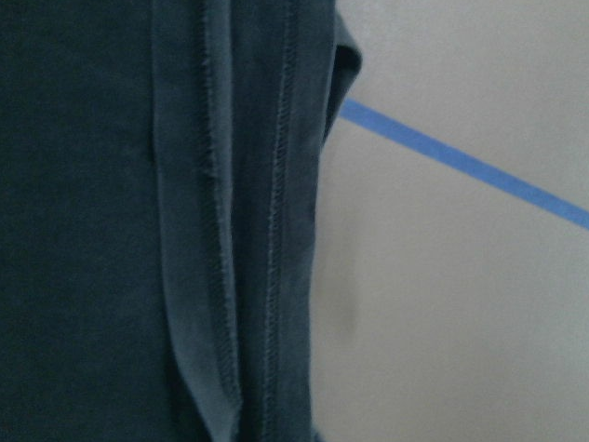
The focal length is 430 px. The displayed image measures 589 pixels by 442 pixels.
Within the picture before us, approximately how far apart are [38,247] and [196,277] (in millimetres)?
54

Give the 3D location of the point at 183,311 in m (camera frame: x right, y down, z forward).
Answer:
(-0.041, 0.033, 0.160)

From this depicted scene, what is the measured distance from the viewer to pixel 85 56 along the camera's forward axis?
15.4 centimetres

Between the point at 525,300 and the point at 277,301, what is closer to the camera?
the point at 277,301

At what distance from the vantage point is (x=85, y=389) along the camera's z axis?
151 mm

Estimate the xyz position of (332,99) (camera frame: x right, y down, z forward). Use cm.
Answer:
(1.6, -5.3, 18.6)

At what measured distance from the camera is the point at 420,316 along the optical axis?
21.0 centimetres

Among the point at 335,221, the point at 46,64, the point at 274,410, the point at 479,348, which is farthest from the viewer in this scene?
the point at 479,348

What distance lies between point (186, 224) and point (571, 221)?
0.708ft

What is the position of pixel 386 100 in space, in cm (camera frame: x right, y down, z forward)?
(4.4, -5.7, 20.3)

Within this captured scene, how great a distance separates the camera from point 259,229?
173 millimetres

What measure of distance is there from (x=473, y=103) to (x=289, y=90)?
0.105 meters

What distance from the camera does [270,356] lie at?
171 mm

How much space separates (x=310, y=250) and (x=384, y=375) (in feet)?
0.241

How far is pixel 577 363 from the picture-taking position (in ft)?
0.809

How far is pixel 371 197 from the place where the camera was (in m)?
0.201

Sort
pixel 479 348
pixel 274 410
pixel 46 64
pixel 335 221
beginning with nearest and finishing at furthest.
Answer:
pixel 46 64
pixel 274 410
pixel 335 221
pixel 479 348

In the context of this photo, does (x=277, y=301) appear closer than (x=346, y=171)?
Yes

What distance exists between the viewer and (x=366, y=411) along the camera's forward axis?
200 mm

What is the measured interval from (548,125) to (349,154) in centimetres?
12.6

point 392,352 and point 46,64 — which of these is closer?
point 46,64

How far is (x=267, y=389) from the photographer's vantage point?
0.170 meters

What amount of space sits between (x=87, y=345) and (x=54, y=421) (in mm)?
28
